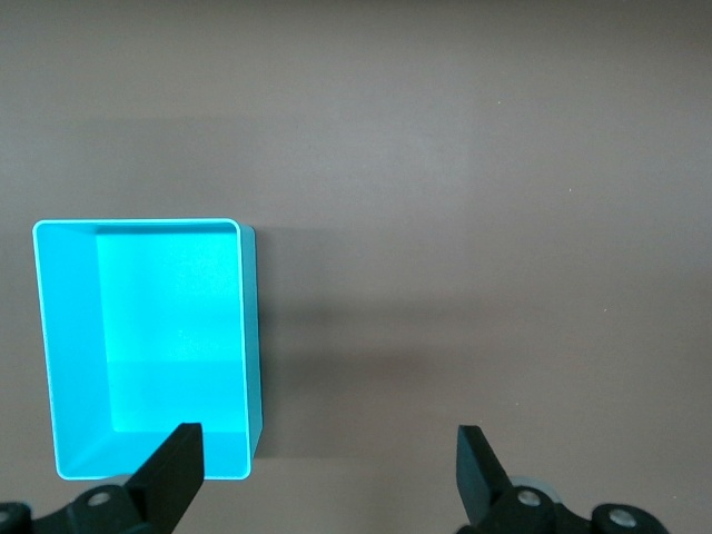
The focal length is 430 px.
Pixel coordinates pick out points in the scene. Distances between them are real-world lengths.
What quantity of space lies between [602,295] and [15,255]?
2.723 feet

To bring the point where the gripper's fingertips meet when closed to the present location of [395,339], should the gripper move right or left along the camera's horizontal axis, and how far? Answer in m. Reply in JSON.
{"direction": "right", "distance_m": 0.062}

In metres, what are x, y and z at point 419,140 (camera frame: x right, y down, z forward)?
(0.081, -0.176, 0.580)

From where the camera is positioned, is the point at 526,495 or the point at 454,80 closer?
the point at 526,495

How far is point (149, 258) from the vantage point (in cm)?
60.0

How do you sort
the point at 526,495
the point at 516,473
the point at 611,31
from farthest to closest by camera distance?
the point at 516,473 > the point at 611,31 > the point at 526,495

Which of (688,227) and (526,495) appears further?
(688,227)

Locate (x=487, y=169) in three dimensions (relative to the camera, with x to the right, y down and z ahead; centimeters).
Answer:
(17.4, -13.9, 58.4)

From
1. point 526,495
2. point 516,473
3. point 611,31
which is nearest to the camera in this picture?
point 526,495

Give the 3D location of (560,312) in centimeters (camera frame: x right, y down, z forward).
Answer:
(28.4, 5.7, 60.7)

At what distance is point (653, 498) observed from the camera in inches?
25.26

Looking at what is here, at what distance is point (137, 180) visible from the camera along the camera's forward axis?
1.932 feet

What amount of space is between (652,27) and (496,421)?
0.57 m

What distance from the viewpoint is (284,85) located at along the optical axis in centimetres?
57.2

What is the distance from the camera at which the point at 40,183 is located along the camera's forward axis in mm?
590

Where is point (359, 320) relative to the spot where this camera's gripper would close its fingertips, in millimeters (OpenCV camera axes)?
(11, 7, 447)

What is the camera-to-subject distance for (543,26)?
56.0cm

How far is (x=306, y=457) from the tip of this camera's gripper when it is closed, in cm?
52.4

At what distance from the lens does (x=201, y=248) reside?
0.60 metres

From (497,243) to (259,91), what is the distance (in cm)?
38.2

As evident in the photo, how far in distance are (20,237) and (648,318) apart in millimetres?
893

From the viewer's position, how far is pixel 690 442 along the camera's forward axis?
629 mm

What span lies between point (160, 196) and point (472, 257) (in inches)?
17.26

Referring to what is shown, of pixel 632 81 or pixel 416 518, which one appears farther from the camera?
pixel 416 518

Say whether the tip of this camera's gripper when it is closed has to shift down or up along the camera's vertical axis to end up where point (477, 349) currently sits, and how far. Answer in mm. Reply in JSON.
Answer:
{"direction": "down", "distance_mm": 49}

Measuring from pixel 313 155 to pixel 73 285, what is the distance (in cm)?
35.3

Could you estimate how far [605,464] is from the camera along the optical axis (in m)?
0.64
